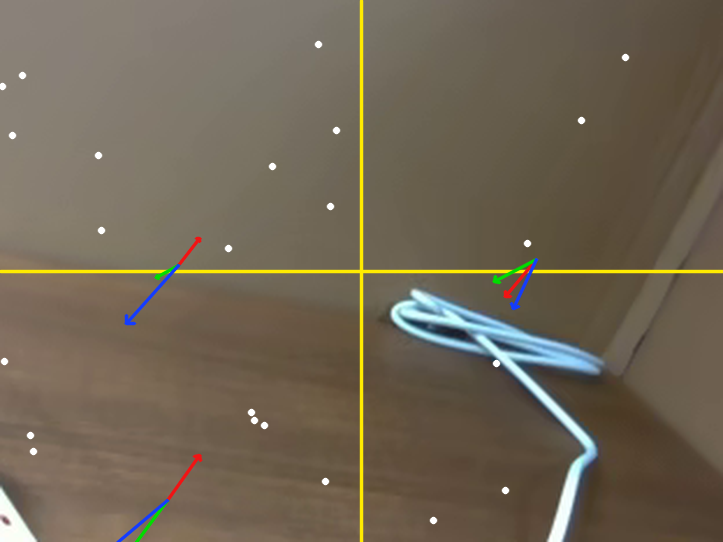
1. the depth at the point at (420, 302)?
718mm
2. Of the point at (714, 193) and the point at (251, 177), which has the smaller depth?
the point at (251, 177)
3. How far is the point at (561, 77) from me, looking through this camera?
685mm
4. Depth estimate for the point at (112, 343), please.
506mm
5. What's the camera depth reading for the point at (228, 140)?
611mm
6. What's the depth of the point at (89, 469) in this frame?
379mm
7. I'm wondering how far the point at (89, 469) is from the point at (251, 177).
314mm
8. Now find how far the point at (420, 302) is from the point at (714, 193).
304mm
